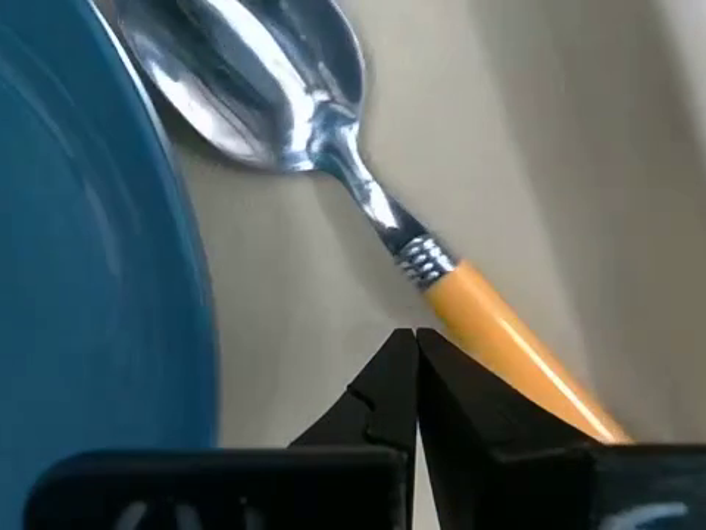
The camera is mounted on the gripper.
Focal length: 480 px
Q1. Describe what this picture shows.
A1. A shiny metal spoon with a yellow-orange handle lies on a pale surface beside a blue dish, with black gripper jaws at the bottom edge.

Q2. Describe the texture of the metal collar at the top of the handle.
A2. It has raised rings, giving it a ribbed look.

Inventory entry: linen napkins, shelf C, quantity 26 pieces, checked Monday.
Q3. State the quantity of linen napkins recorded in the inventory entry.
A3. The entry records 26 pieces.

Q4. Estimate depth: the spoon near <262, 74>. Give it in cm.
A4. 11

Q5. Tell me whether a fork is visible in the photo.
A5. No, there is no fork in view.

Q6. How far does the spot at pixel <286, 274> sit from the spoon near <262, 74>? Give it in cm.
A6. 5

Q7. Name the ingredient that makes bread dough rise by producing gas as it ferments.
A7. Yeast

